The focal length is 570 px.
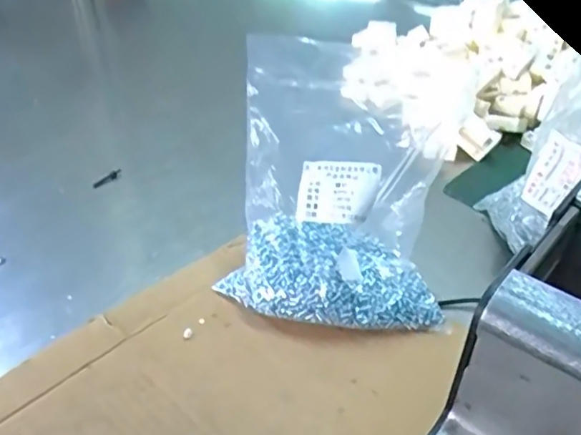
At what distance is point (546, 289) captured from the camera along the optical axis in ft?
0.635

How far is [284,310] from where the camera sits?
1.170ft

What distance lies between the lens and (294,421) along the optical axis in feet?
1.013

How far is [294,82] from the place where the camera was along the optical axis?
0.385 meters

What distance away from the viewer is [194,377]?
334 mm

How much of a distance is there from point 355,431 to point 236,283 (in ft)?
0.408

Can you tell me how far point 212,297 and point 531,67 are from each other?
39.2 centimetres

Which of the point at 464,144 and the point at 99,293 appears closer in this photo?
the point at 99,293

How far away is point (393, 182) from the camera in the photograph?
372 millimetres

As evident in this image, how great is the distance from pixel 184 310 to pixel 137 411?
3.06 inches

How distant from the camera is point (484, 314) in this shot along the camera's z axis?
19.3 cm

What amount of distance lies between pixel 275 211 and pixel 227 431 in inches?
5.28

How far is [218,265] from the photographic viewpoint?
1.363ft

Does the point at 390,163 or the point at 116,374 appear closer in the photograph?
the point at 116,374

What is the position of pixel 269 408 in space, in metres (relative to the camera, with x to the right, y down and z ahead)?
(-0.012, 0.106, 0.316)

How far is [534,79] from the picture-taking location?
558mm

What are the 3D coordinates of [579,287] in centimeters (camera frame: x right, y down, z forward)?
(13.1, 3.2, 25.9)

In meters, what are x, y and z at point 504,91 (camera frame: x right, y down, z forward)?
(0.211, -0.124, 0.568)

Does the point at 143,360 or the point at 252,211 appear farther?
the point at 252,211

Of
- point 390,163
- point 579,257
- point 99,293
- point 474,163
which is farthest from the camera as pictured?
point 474,163

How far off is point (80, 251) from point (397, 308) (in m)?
0.238

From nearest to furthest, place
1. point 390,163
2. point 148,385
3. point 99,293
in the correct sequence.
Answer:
point 148,385
point 390,163
point 99,293

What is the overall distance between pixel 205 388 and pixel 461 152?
1.061 ft
